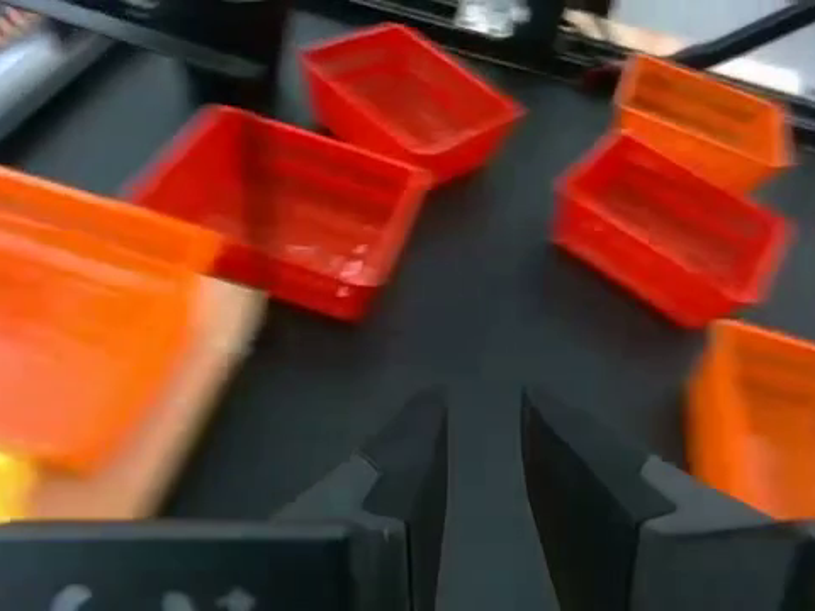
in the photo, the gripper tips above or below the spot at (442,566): Above
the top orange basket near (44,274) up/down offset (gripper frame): Down by 2.5cm
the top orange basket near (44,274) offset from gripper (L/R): Left by 21.7cm
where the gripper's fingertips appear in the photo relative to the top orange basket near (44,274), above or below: Below
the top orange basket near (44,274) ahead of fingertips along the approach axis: 18.0cm
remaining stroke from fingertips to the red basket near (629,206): 39.2cm
